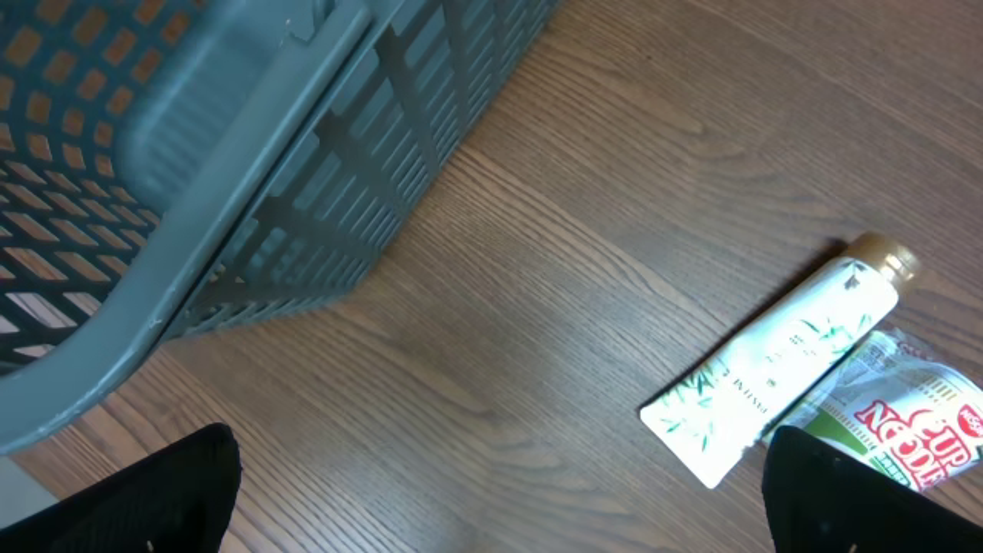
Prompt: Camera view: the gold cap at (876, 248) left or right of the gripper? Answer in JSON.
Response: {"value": "right"}

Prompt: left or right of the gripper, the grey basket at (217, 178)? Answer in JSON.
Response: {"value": "left"}

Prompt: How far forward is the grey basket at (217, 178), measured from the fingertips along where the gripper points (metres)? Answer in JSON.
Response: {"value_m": 0.066}

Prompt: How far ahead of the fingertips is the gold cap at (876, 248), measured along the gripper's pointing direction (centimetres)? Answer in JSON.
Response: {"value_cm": 25.1}

